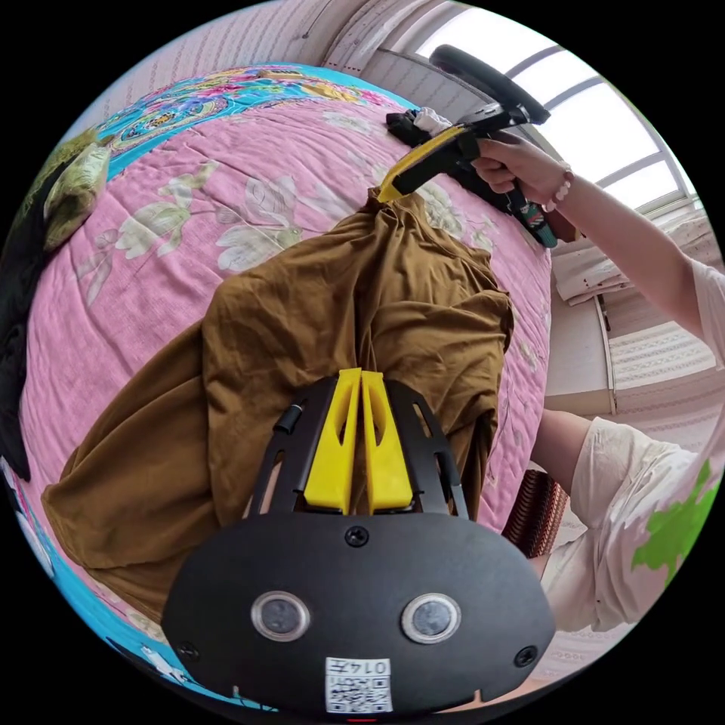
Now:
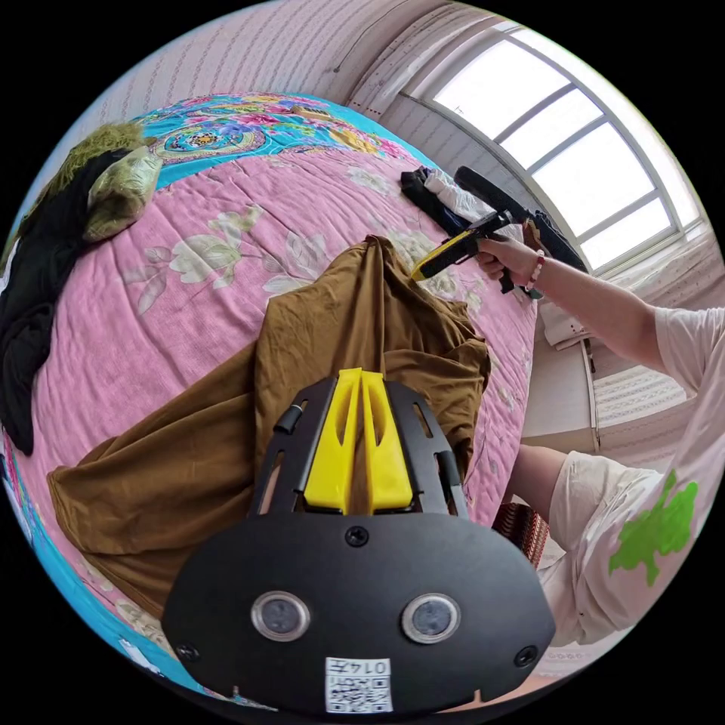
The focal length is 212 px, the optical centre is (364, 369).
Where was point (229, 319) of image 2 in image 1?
[174, 287]
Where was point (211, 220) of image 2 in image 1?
[161, 188]
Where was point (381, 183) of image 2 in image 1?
[362, 124]
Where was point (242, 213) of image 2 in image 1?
[195, 172]
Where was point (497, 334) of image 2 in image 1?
[514, 282]
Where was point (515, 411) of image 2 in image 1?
[538, 370]
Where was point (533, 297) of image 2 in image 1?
[546, 245]
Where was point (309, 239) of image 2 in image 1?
[273, 182]
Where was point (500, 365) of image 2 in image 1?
[520, 318]
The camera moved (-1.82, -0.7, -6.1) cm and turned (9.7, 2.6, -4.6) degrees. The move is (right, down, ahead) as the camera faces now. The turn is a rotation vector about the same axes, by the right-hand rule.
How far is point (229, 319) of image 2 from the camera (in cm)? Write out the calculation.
In image 1: (174, 287)
Lens distortion: too large to triangulate
Depth: about 19.0 cm
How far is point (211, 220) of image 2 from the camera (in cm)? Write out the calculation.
In image 1: (161, 188)
Lens distortion: too large to triangulate
Depth: about 20.2 cm
